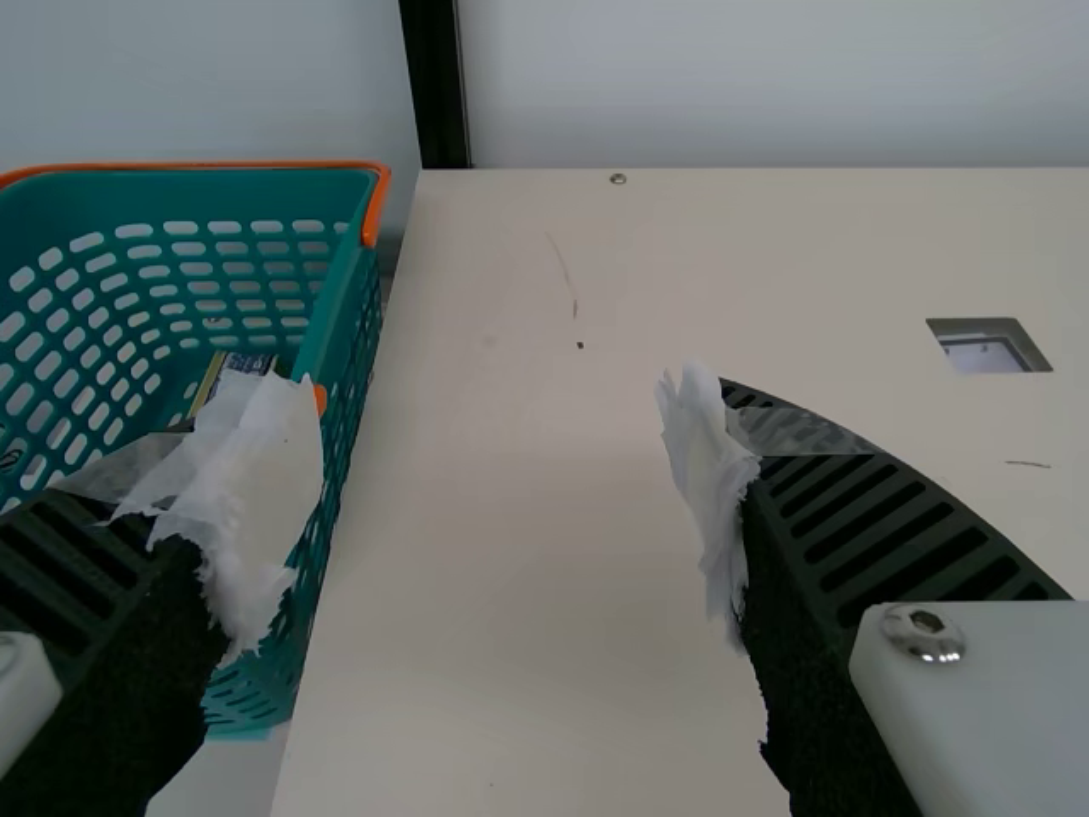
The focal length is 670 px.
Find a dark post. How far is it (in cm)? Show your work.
Position in the image: (438, 87)
Opposite edges: (411, 86), (462, 81)
Size in the image = √((462 − 411)² + (86 − 81)²) = 51 px
True size ≈ 4.2 cm
Depth = focal length × true size / size in the image = 670 × 4.2 / 51 = 55.2 cm
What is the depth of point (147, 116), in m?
0.590
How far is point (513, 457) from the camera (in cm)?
36.9
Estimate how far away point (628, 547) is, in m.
0.332
